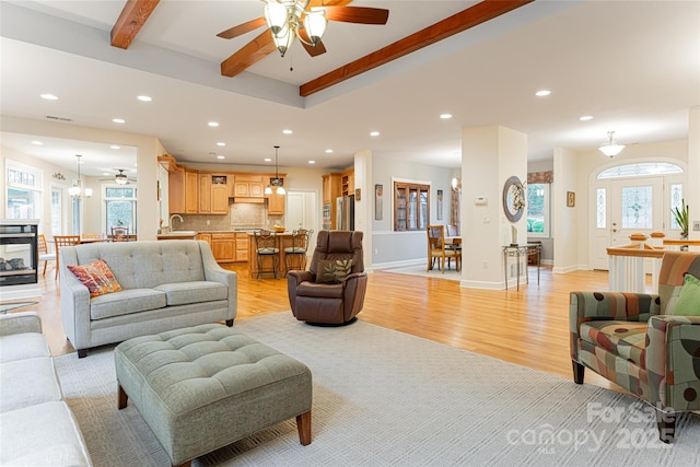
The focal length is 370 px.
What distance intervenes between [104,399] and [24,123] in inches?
215

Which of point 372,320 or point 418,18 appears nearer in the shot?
point 418,18

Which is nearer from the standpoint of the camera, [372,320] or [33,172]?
[372,320]

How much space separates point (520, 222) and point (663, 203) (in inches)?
137

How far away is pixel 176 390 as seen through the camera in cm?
154

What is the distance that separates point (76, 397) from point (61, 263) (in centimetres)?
156

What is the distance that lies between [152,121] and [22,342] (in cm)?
471

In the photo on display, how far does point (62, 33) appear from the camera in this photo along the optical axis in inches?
133

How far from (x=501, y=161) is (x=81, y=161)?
9515 mm

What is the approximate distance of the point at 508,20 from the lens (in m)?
3.07

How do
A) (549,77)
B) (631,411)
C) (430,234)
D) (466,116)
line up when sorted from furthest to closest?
(430,234), (466,116), (549,77), (631,411)

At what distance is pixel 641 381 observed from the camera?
195 centimetres

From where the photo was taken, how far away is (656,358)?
6.06 feet

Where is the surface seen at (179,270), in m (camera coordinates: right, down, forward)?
(-1.80, 0.39, 3.93)

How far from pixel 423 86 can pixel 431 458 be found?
380 cm

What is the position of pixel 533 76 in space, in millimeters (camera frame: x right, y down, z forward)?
(1977, -1700, 4004)

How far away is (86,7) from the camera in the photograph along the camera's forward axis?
319 centimetres

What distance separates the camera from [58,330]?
3701 mm

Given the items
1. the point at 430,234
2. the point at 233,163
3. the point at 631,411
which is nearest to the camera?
the point at 631,411

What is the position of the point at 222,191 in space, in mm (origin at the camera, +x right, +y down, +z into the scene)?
(-3383, -1104, 9852)

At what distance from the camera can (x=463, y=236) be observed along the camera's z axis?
6473 millimetres

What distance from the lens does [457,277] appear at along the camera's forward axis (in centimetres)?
723

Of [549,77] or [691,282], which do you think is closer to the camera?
[691,282]
